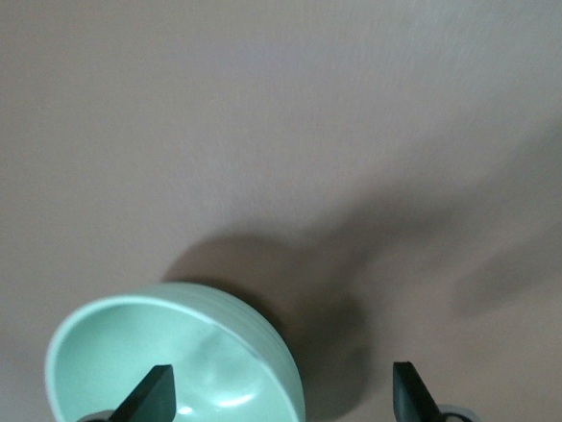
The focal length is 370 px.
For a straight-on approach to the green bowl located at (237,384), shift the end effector 3 cm to the left and 4 cm down.
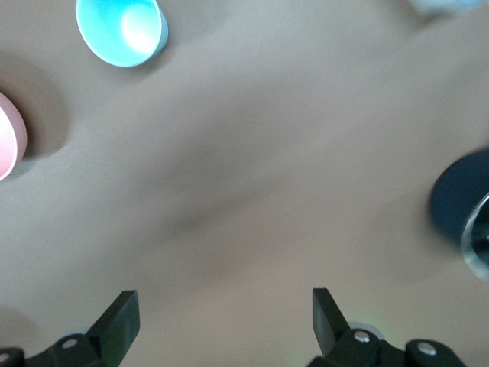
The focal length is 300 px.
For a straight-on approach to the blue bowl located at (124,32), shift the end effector 13 cm to the left and 21 cm up.
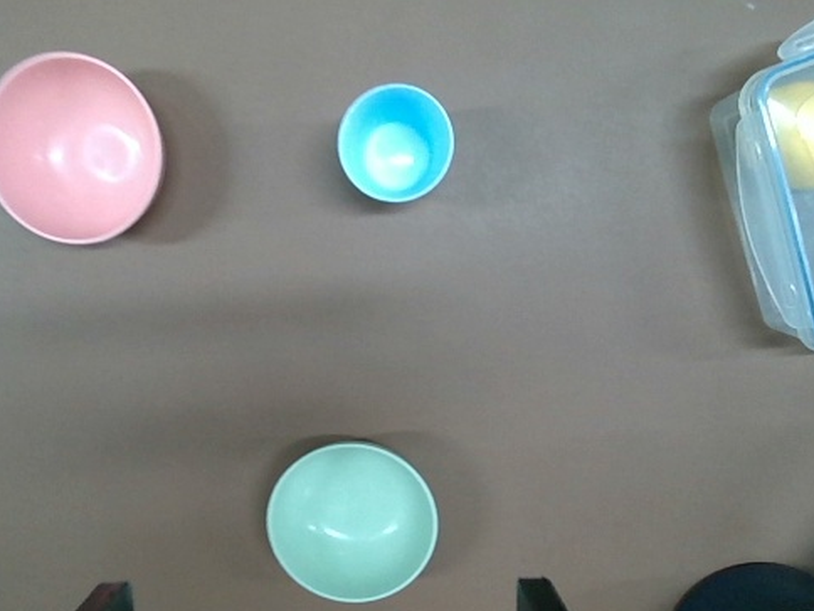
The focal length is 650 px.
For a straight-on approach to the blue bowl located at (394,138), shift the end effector 3 cm to the right and 18 cm up.
